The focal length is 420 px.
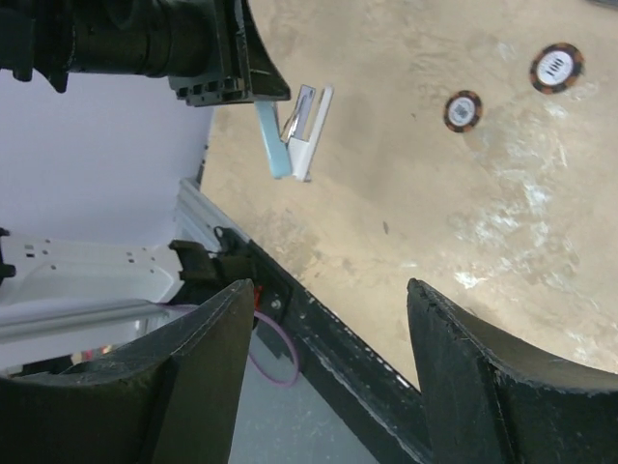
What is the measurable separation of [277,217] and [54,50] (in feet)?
1.26

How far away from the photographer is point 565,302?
0.34 m

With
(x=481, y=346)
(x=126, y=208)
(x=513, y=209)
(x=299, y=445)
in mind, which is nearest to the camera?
(x=481, y=346)

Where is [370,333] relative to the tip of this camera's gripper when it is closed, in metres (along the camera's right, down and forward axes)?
(0.068, 0.095, 0.353)

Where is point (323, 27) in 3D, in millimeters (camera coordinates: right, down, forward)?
(18, -262, 539)

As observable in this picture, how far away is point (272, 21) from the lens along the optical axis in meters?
0.62

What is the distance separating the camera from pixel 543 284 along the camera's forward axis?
0.35 m

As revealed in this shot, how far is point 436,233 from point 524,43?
187 millimetres

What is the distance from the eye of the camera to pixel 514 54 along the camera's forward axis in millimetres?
358

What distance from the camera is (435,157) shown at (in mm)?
422

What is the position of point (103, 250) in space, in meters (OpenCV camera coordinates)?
(-0.236, 0.022, 0.494)

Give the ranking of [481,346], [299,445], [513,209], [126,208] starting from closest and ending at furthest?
[481,346] < [513,209] < [299,445] < [126,208]

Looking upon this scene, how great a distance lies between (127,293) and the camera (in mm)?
520

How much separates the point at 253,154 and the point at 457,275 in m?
0.39

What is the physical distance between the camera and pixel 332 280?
21.54 inches

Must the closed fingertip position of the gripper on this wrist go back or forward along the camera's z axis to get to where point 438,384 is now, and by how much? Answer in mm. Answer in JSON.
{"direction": "back", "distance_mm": 43}

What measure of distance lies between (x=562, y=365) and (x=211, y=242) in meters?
0.74

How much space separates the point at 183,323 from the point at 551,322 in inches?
13.45

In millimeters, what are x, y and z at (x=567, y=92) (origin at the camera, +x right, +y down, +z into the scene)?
(209, -113, 327)

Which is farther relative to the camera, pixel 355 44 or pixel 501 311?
pixel 355 44

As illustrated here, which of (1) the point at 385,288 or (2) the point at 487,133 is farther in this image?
(1) the point at 385,288

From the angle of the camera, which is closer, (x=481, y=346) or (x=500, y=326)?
(x=481, y=346)

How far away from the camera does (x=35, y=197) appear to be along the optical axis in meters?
0.71

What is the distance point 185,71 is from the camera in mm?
337

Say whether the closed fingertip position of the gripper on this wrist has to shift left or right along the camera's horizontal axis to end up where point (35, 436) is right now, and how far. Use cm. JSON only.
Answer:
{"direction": "left", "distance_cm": 3.6}

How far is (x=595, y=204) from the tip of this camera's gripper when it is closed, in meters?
0.28

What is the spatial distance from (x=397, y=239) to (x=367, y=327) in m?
0.12
